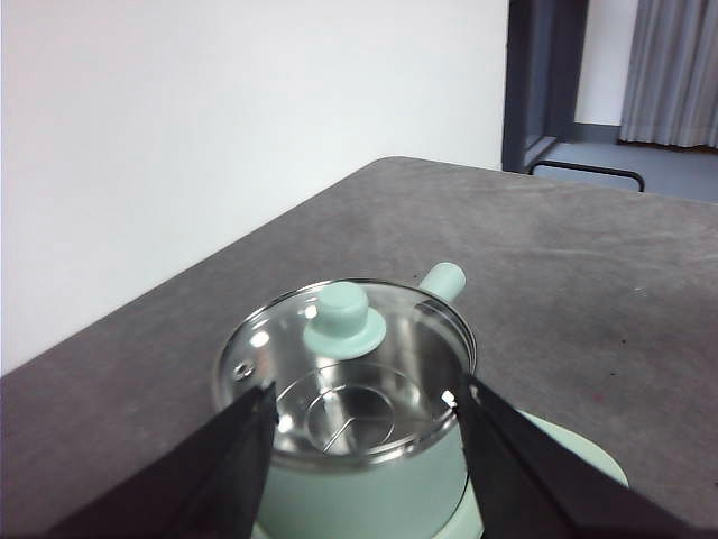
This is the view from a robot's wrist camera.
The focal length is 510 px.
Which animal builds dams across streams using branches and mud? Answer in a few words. The beaver.
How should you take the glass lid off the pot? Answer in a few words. Grip its knob and lift gently.
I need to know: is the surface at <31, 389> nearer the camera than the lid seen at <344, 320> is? nope
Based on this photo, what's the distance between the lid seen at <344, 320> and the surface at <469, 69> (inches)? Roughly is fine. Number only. 44
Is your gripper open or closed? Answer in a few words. It is open.
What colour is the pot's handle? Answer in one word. Green
